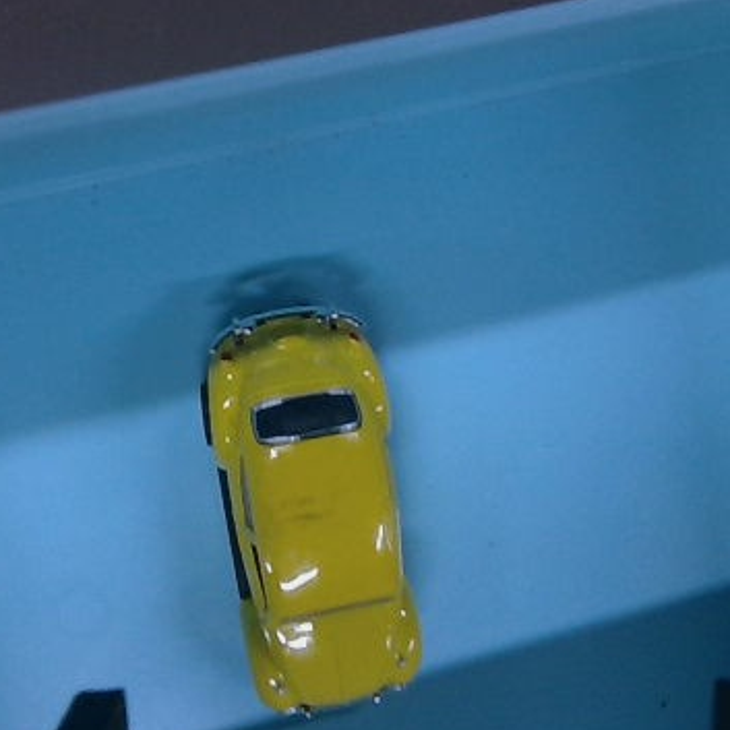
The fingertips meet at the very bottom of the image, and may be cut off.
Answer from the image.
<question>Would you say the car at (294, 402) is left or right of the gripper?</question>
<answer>left</answer>
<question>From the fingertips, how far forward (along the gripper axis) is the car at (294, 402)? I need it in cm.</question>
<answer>about 6.4 cm</answer>
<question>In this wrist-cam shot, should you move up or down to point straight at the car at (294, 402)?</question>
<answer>up</answer>
